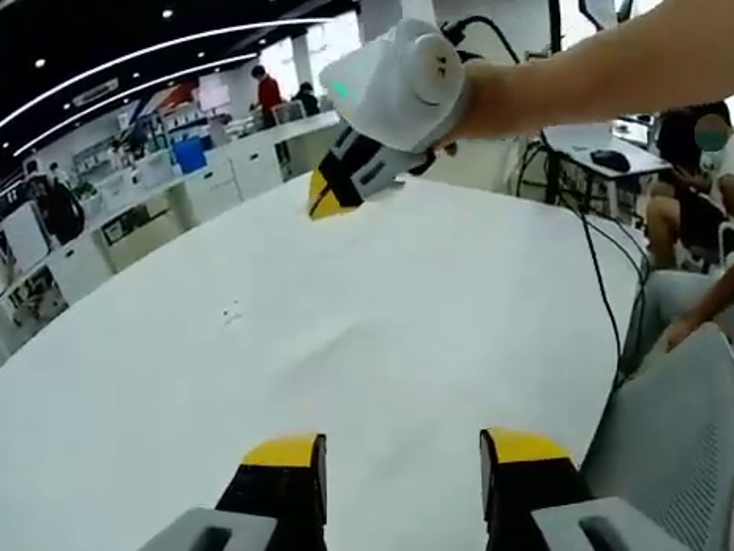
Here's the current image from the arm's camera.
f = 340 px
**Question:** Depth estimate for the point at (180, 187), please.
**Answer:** About 221.2 centimeters

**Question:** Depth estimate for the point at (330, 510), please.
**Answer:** About 27.7 centimeters

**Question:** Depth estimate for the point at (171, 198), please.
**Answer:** About 263.9 centimeters

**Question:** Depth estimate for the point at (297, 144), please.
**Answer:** About 347.9 centimeters

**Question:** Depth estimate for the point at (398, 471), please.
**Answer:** About 30.5 centimeters

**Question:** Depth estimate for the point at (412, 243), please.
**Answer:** About 68.6 centimeters

